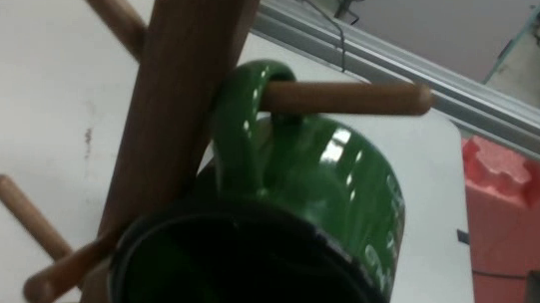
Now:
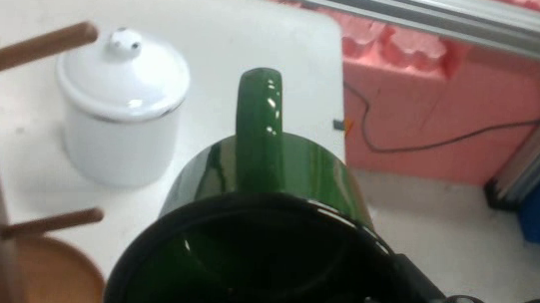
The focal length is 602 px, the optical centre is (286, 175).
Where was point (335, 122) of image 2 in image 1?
[459, 232]
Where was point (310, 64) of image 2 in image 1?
[431, 165]
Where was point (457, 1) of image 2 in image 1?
out of view
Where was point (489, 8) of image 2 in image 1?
out of view
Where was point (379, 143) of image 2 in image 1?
hidden
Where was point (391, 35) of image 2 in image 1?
[476, 152]
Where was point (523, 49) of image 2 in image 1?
out of view
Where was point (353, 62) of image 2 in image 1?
hidden
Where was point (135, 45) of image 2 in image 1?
hidden
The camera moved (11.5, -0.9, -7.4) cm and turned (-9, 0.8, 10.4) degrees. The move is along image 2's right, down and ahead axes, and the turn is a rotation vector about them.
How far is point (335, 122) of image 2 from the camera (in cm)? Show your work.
In image 1: (459, 232)
Lens distortion: small
Corrected for the turn = (459, 232) rotated by (9, -0.8, -10.4) degrees = (449, 106)
Parallax in x = 449 − 335 = 114 px
Pixels from centre = 449 − 286 = 163 px
Depth = (focal length × move right − pixels from centre × move ahead) / parallax = (602 × 11.5 − 163 × (-7.4)) / 114 = (6923 − (-1206.2)) / 114 = 8129.2 / 114 = 71.3 cm
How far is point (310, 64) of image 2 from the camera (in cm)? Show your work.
In image 1: (431, 165)
Lens distortion: small
Corrected for the turn = (431, 165) rotated by (9, -0.8, -10.4) degrees = (412, 44)
Parallax in x = 412 − 310 = 102 px
Pixels from centre = 412 − 286 = 126 px
Depth = (focal length × move right − pixels from centre × move ahead) / parallax = (602 × 11.5 − 126 × (-7.4)) / 102 = (6923 − (-932.4)) / 102 = 7855.4 / 102 = 77.0 cm
